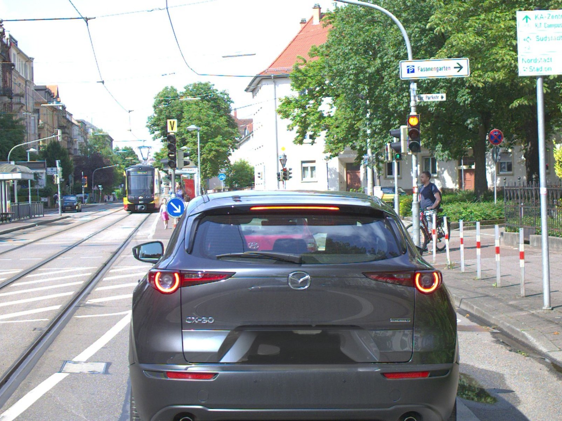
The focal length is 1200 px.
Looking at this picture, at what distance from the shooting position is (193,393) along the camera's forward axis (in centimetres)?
597

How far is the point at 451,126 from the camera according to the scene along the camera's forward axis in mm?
45544

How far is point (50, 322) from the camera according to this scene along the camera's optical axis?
1395cm

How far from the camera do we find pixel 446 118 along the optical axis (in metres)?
47.3

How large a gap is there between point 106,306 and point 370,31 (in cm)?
3157

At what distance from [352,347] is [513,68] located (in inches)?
1058

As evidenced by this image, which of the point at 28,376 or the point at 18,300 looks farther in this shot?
the point at 18,300

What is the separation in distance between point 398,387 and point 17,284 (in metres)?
15.2

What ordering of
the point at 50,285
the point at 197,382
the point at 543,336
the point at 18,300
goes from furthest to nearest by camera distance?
the point at 50,285 → the point at 18,300 → the point at 543,336 → the point at 197,382

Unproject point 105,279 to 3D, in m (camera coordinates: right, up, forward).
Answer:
(-2.99, -1.17, 20.44)

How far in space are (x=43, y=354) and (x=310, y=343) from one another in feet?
19.3

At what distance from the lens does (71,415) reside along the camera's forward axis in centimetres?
826

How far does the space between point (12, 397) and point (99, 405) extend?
0.75 meters

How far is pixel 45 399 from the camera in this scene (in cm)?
877

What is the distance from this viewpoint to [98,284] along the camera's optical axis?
1962 cm

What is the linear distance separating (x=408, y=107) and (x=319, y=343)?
39.2 m

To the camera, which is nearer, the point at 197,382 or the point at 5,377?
the point at 197,382

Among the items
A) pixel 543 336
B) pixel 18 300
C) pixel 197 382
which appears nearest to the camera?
pixel 197 382

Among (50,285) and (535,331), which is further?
(50,285)

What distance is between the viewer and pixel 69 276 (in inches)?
845

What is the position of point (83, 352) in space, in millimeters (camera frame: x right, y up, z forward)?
(-1875, -1343, 11389)

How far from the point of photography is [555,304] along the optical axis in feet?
46.3

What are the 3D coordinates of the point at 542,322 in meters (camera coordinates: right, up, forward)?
(2.90, -1.23, 13.39)
